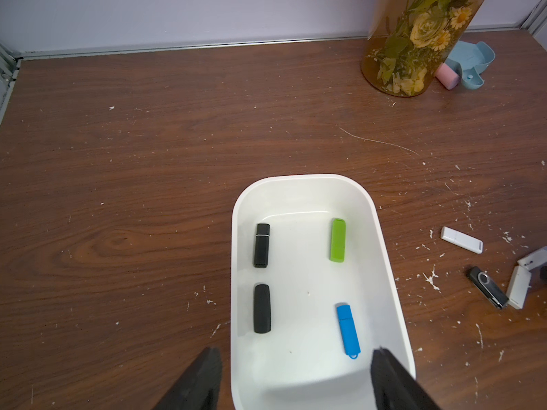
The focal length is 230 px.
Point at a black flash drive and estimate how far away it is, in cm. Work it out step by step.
Pixel: (261, 246)
Edge pixels: (260, 267), (262, 223)
Size in pixels = √((262 - 260)² + (267 - 223)²) = 44 px
Physical size ≈ 5.5 cm
Depth = focal length · physical size / size in pixels = 230 · 5.5 / 44 = 28.8 cm
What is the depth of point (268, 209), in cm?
32.3
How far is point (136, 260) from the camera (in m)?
0.294
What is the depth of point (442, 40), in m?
0.361
